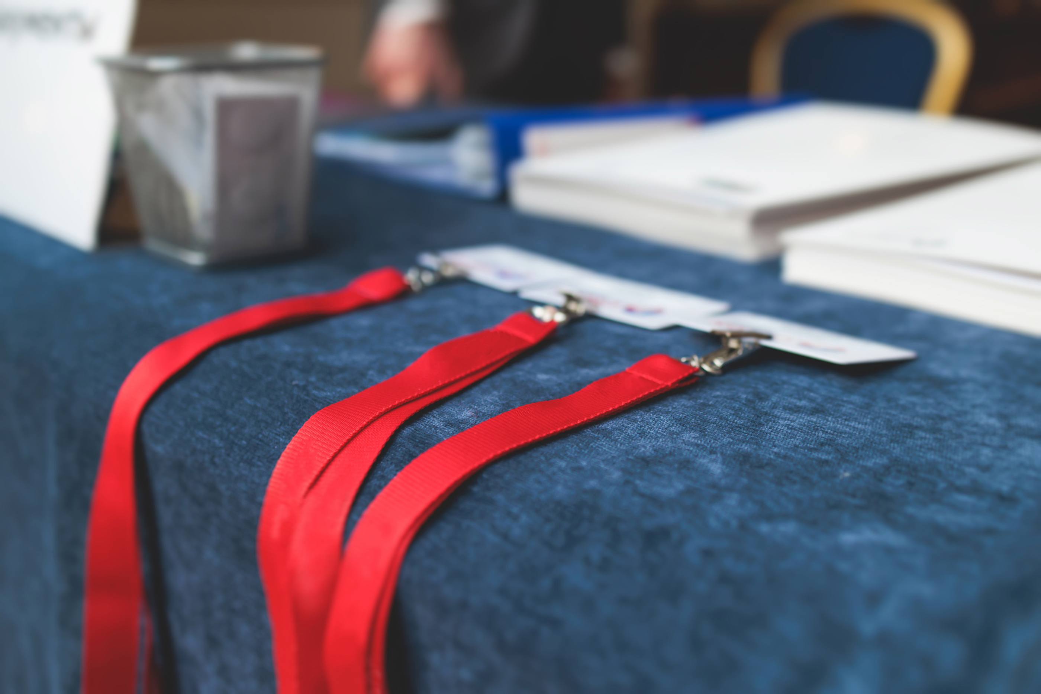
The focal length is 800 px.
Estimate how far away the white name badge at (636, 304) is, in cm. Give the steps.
Edge pixels: (519, 291), (727, 307)
Actual size ≈ 13.7 cm
Apparent size = √((727 − 519)² + (307 − 291)²) = 209 px
Distance = focal length × actual size / apparent size = 800 × 13.7 / 209 = 52.4 cm
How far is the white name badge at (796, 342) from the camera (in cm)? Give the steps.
Edge pixels: (679, 321), (914, 356)
Actual size ≈ 13.3 cm
Apparent size = √((914 − 679)² + (356 − 321)²) = 238 px
Distance = focal length × actual size / apparent size = 800 × 13.3 / 238 = 44.7 cm
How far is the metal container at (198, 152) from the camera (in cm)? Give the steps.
Edge pixels: (215, 45), (215, 263)
Actual size ≈ 15.8 cm
Apparent size = 263 − 45 = 218 px
Distance = focal length × actual size / apparent size = 800 × 15.8 / 218 = 58.0 cm
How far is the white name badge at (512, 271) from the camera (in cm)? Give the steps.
Edge pixels: (417, 258), (586, 272)
Actual size ≈ 12.7 cm
Apparent size = √((586 − 417)² + (272 − 258)²) = 170 px
Distance = focal length × actual size / apparent size = 800 × 12.7 / 170 = 59.8 cm
